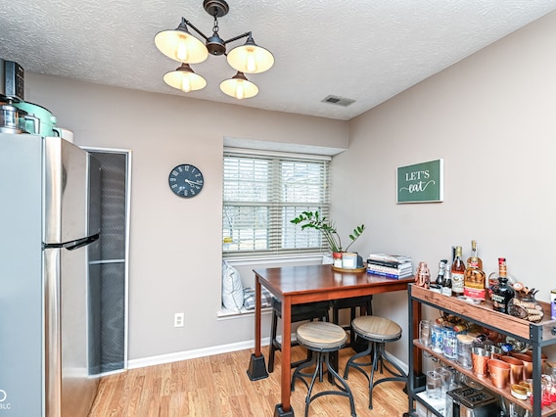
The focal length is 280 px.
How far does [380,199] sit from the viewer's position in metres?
2.72

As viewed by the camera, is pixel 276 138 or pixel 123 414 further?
pixel 276 138

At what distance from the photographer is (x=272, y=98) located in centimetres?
263

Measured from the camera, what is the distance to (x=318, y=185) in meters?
3.66

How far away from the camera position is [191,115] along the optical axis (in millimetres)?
2663

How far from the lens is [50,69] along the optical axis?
2.12 meters

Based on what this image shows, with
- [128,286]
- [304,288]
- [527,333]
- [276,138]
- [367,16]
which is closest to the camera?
[527,333]

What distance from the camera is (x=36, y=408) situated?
4.40ft

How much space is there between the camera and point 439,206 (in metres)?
2.12

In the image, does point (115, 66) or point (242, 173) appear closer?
point (115, 66)

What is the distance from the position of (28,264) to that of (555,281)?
268 cm

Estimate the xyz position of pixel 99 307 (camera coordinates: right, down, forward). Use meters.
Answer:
(-1.45, 0.81, 2.26)

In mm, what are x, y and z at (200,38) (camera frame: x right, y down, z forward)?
(-483, -1055, 1721)

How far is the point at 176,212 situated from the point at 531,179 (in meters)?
2.62

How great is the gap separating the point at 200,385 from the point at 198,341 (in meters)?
0.47

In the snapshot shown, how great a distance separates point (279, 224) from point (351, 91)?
1716 millimetres

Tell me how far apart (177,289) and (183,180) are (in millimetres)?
1022

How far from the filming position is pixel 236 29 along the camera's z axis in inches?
64.3

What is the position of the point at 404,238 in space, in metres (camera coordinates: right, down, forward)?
(1.11, 0.26, 2.43)

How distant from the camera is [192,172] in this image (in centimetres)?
264

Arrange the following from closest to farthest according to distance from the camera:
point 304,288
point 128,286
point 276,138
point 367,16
point 367,16 < point 304,288 < point 128,286 < point 276,138

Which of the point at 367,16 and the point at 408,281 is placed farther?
the point at 408,281

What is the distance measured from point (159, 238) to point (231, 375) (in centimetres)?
136
